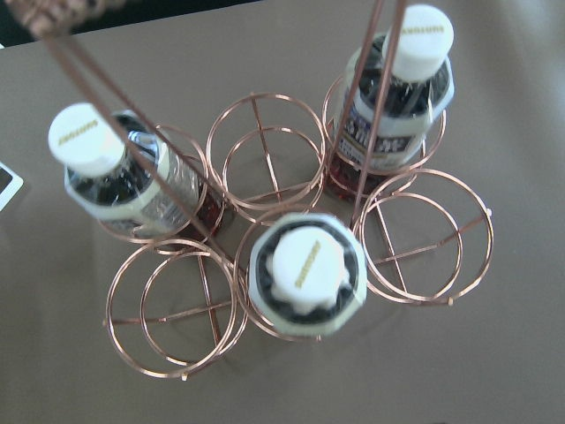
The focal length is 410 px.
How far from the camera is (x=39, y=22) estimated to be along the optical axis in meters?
0.123

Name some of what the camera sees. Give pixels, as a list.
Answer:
- copper wire rack (266, 163)

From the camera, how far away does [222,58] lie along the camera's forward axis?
0.466m

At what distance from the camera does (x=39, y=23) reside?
0.405 ft
